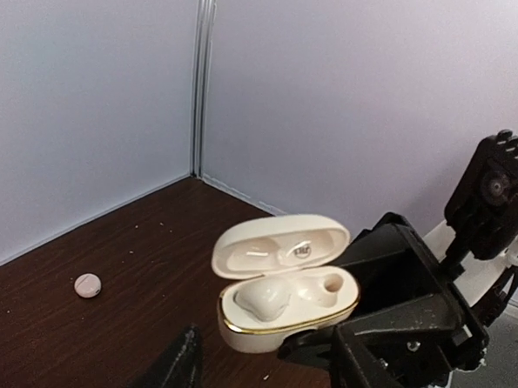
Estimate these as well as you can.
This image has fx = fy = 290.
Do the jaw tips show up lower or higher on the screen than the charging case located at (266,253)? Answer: Lower.
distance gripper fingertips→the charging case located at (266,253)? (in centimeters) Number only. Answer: 3
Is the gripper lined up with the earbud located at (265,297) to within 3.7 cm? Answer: Yes.
